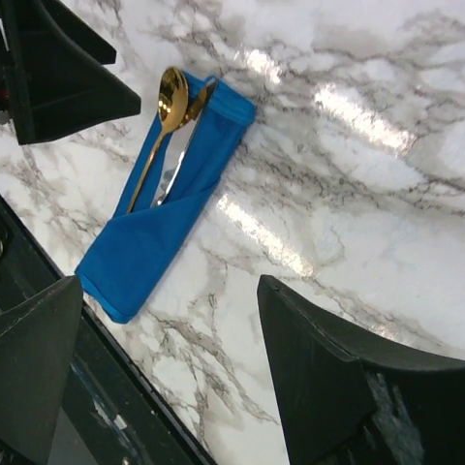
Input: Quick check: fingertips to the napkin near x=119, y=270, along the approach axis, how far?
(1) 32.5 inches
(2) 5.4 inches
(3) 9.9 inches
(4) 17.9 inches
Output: (2) 5.4 inches
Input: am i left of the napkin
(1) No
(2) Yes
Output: (1) No
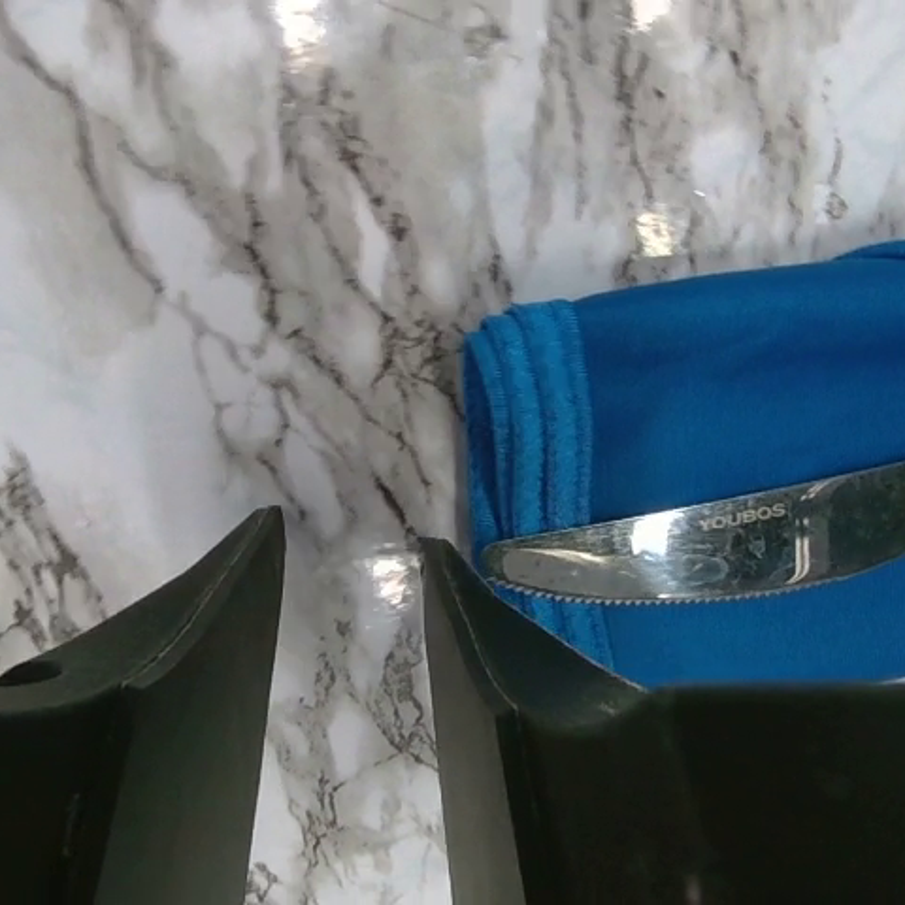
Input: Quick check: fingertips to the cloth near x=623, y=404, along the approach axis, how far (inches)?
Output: 0.3 inches
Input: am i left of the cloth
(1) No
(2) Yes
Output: (2) Yes
